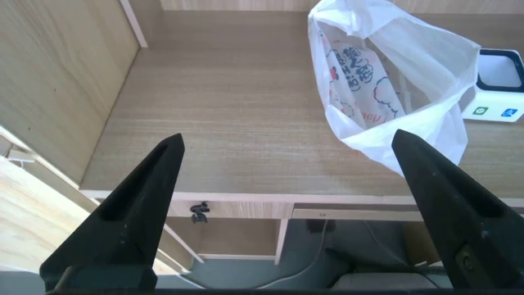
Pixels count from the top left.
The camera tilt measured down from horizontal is 56°.
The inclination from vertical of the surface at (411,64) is 14°.
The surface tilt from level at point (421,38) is 90°.
